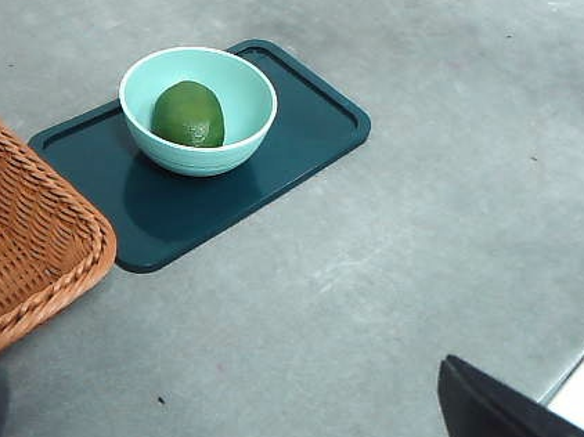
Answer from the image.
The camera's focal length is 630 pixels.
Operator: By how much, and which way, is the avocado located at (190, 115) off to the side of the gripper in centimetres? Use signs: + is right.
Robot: -2.9
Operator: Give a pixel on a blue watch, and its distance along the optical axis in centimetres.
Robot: not in view
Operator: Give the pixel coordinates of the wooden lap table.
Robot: no wooden lap table in this image
